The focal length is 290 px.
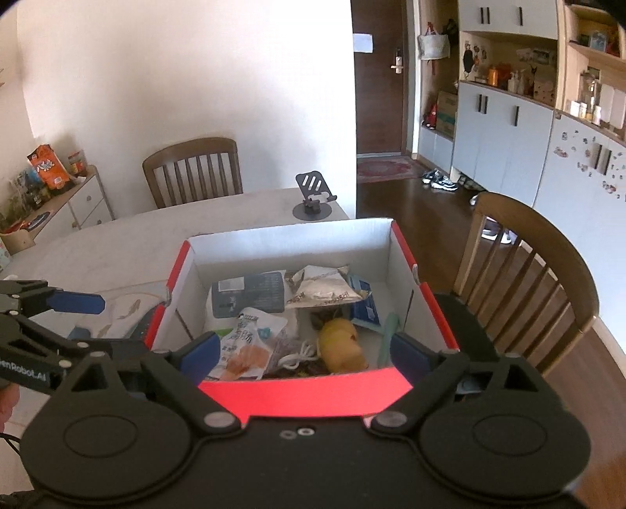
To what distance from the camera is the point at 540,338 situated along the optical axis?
49.5 centimetres

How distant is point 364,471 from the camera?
42 millimetres

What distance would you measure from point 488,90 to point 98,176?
256.6 cm

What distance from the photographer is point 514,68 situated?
56.49 inches

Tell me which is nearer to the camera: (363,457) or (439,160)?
(363,457)

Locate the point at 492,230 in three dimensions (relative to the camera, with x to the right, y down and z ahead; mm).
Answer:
(1371, -281, 1826)

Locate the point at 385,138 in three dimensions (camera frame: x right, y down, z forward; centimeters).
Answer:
(86.0, -142.7, 289.0)

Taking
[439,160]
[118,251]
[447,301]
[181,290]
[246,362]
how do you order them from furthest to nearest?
[439,160]
[447,301]
[118,251]
[181,290]
[246,362]

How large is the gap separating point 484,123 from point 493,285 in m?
1.766

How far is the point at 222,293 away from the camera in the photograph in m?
0.350

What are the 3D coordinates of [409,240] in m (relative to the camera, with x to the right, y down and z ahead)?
(0.668, -0.184, 1.818)

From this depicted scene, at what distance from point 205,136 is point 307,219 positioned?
90.4cm

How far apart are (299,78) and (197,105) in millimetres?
464

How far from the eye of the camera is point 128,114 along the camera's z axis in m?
1.011

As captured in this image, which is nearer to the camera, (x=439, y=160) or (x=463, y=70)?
(x=463, y=70)

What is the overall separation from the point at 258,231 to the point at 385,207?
1953mm

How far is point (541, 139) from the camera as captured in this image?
48.62 inches

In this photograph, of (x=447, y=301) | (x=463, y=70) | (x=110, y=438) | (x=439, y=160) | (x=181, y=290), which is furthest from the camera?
(x=439, y=160)

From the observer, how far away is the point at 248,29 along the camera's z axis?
0.902 metres

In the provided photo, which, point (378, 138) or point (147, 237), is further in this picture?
point (378, 138)

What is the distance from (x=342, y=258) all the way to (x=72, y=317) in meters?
0.508

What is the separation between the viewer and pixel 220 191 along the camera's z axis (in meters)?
1.320

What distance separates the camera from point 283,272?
38.5 centimetres
